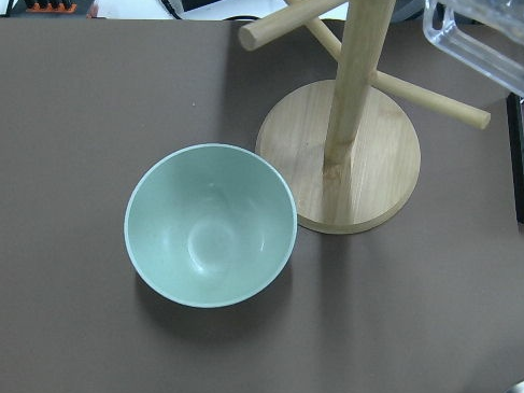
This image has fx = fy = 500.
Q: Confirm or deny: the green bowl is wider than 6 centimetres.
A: yes
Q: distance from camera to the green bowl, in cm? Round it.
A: 44 centimetres
